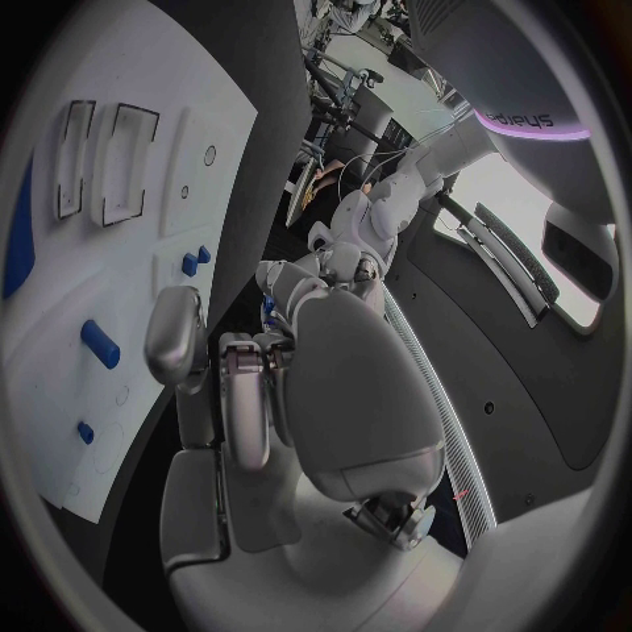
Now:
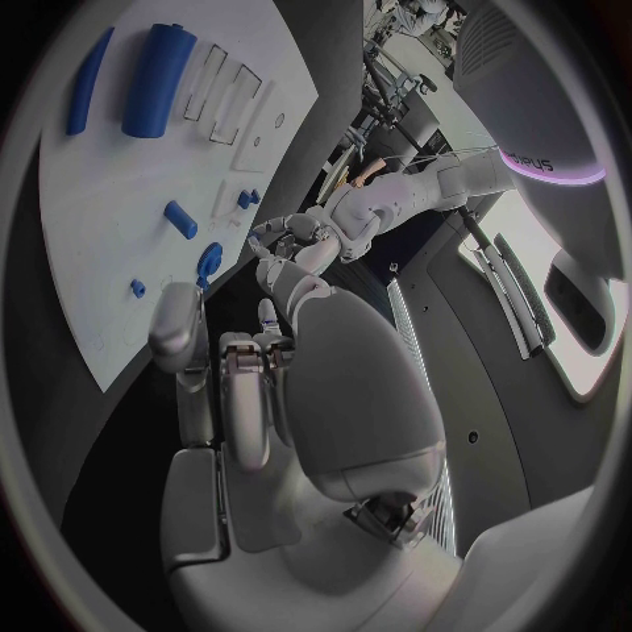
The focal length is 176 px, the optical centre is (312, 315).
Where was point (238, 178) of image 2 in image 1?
[174, 244]
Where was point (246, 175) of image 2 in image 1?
[184, 236]
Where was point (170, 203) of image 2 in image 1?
[85, 325]
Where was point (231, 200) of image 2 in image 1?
[172, 273]
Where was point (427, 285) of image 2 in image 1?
[410, 272]
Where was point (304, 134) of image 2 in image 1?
[252, 161]
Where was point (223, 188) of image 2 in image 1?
[156, 265]
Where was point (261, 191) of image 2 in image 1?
[211, 245]
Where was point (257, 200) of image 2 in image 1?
[207, 258]
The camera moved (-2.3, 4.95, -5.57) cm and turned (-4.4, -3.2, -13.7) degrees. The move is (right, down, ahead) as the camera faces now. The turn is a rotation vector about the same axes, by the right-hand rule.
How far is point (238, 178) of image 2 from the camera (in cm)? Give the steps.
Match in image 1: (174, 244)
Lens distortion: too large to triangulate
Estimated depth ≈ 22.9 cm
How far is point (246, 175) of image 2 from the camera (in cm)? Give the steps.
Match in image 1: (184, 236)
Lens distortion: too large to triangulate
Estimated depth ≈ 24.3 cm
